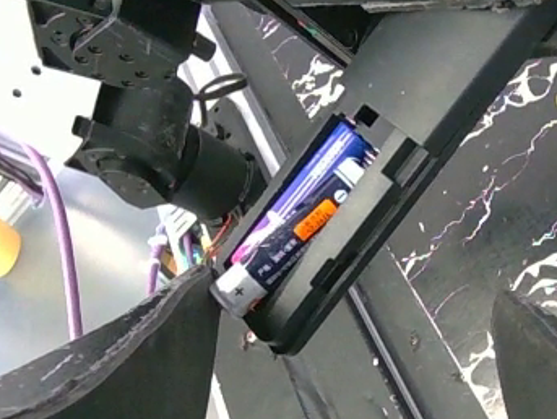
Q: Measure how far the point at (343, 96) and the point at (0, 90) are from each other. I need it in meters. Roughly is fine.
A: I get 0.29m.
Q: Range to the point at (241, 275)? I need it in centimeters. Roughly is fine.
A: That's 15cm.
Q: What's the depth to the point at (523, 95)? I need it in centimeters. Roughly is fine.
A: It's roughly 38cm from the lens.
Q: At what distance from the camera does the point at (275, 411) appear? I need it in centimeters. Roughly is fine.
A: Roughly 42cm.
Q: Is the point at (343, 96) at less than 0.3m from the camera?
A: yes
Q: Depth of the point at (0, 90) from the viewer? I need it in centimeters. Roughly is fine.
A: Depth: 38cm.
